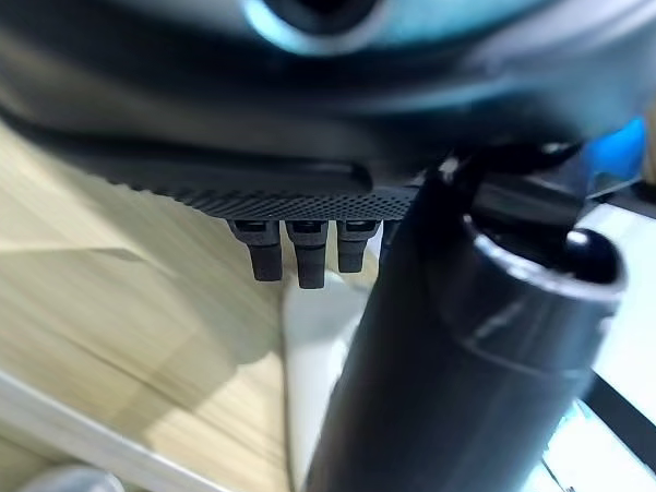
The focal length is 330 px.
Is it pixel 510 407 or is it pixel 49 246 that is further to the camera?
pixel 49 246

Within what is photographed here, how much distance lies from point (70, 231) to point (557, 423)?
0.562 feet

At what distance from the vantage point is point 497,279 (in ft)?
0.17

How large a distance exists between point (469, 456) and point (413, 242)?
0.145ft

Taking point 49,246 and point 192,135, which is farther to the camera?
point 49,246

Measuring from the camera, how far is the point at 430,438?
6.4 cm

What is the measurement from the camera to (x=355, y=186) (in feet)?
0.21

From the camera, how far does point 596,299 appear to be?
0.05m

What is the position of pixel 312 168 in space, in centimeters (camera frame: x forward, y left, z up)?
(6.1, 0.3, 1.4)

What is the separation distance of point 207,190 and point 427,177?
4.5cm

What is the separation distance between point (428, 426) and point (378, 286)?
0.03 meters

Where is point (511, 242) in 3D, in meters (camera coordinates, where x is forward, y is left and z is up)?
(0.057, -0.032, 0.001)

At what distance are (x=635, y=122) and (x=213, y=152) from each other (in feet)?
0.29

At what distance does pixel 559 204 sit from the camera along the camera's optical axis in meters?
0.05

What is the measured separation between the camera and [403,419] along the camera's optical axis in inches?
2.56

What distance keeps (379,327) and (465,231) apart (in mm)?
28

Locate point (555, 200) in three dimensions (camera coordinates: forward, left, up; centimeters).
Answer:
(5.3, -3.8, 0.8)

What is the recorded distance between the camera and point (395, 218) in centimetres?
9.1

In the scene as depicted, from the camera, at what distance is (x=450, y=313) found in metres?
0.06

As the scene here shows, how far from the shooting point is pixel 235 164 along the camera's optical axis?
0.202 feet
